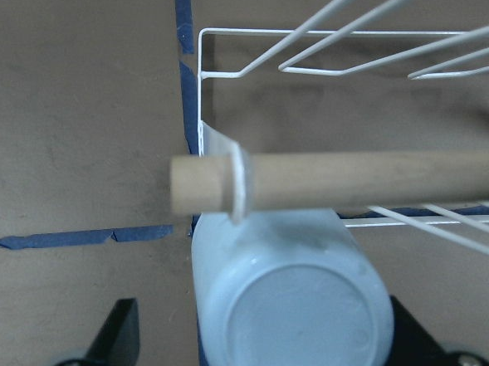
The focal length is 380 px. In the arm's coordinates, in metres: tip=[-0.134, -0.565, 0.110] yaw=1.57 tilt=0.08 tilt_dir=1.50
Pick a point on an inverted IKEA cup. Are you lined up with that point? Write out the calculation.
Inverted IKEA cup: at (295, 299)
Where the gripper would land: (230, 235)
Offset right in the image ≈ 0.003 m
Offset up in the image ≈ 0.029 m (as if seen from straight overhead; perspective puts the point's pixel below the landing spot)
Image right, in the arm's axes = (cos(yaw), sin(yaw)) = (cos(1.57), sin(1.57)) = (0.001, 1.000)
Image up, in the arm's axes = (-sin(yaw), cos(yaw)) = (-1.000, 0.001)
Move = offset right × image right + offset up × image up = 0.003 × (0.001, 1.000) + 0.029 × (-1.000, 0.001) = (-0.029, 0.003) m
Goal = tip + move = (-0.134, -0.565) + (-0.029, 0.003) = (-0.163, -0.562) m
Length of the move = √((-0.029)² + 0.003²) = 0.029 m
Lined up (within 0.02 m)? 0.029 ≥ 0.02, so no
